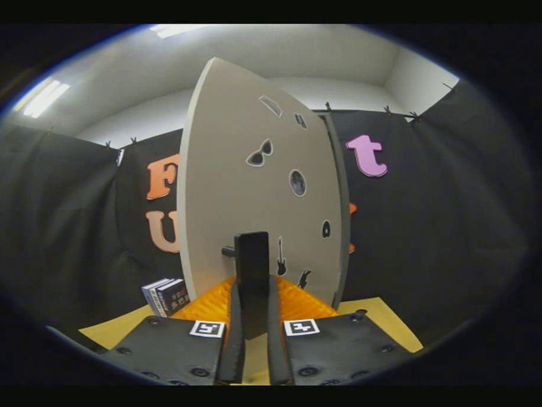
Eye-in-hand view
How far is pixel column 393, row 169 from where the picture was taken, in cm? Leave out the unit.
95.2
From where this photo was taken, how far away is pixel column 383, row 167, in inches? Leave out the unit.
38.0
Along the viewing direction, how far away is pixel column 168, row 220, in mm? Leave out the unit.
1089
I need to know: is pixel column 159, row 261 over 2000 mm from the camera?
no
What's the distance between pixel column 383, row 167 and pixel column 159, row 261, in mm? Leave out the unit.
1542
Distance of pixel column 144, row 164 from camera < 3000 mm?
yes
